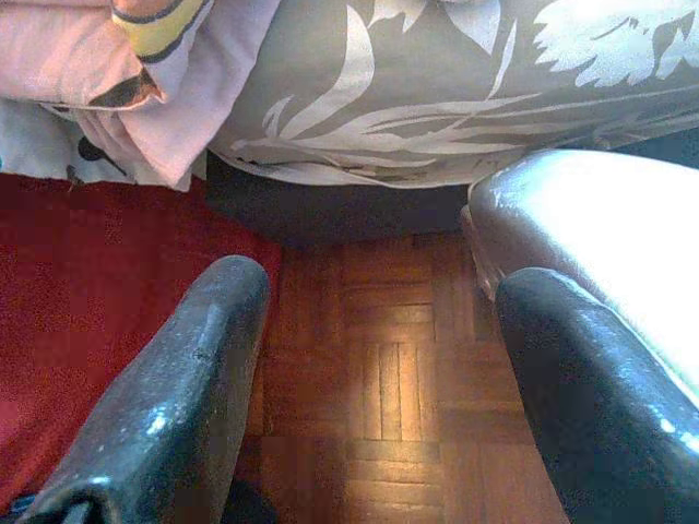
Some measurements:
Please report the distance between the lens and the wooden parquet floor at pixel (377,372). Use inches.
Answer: about 24.3 in
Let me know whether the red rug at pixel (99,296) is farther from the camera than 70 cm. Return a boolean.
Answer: false
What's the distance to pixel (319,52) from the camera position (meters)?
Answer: about 0.239 m
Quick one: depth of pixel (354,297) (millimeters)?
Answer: about 646 mm
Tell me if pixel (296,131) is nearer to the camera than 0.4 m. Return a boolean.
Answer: true
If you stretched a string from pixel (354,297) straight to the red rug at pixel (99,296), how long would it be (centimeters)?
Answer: about 33.8 cm
